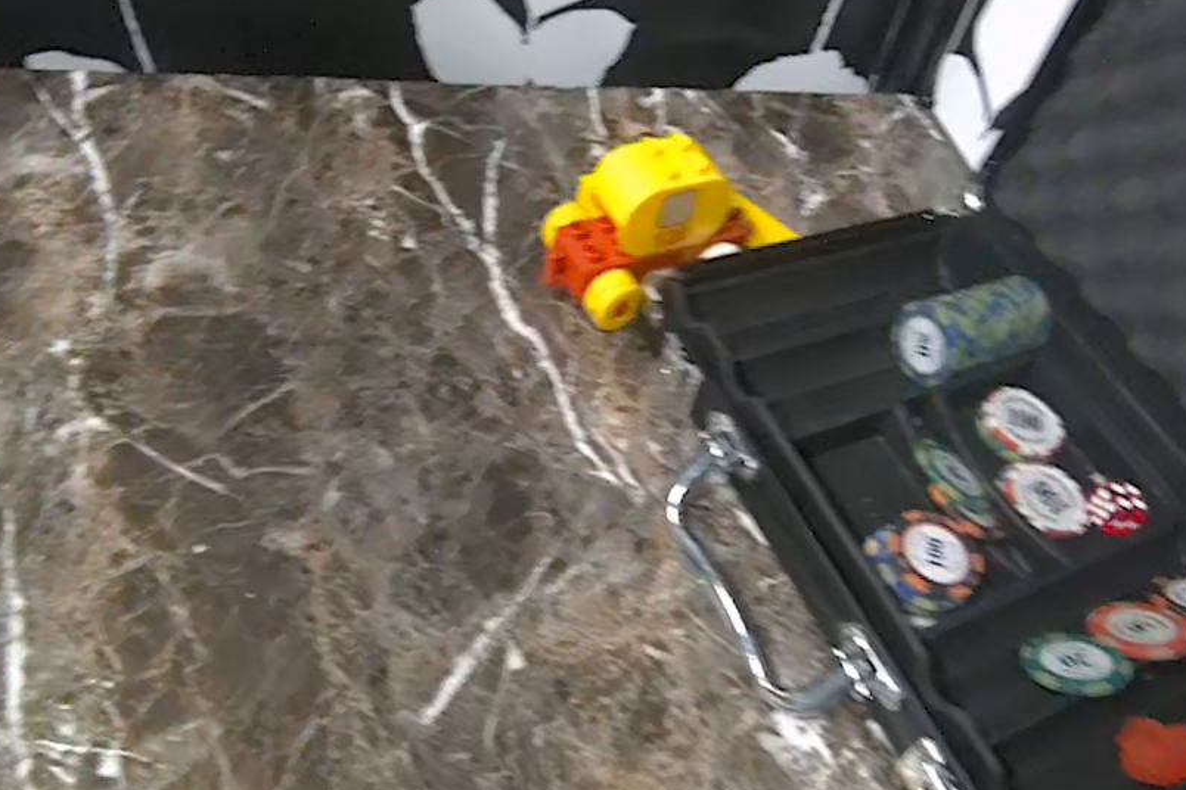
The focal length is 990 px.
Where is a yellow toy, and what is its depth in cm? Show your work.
Pixel: (655, 211)
Edges: (544, 276), (727, 181)
Span in pixels = sqrt((727 - 544)^2 + (276 - 181)^2) = 206 px
True span ≈ 9.7 cm
Distance from the camera = focal length * true span / span in pixels = 990 * 9.7 / 206 = 46.6 cm
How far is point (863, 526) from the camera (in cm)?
43.0
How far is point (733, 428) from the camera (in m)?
0.420
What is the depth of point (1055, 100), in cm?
49.7
